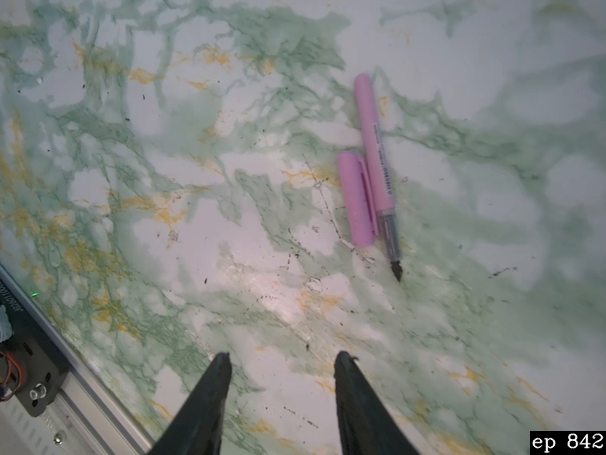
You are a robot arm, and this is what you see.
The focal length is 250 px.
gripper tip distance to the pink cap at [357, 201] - 10 centimetres
